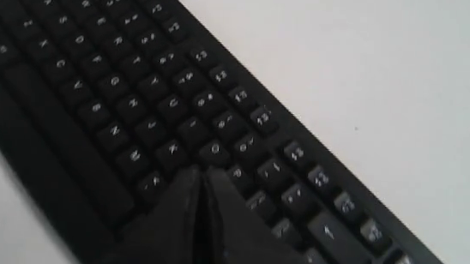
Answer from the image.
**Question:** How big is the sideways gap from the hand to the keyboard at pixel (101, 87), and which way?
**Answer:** 0.055 meters to the left

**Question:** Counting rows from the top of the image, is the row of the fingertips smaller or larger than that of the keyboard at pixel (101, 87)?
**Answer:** larger

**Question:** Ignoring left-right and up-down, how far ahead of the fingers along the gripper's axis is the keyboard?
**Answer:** 0.136 meters

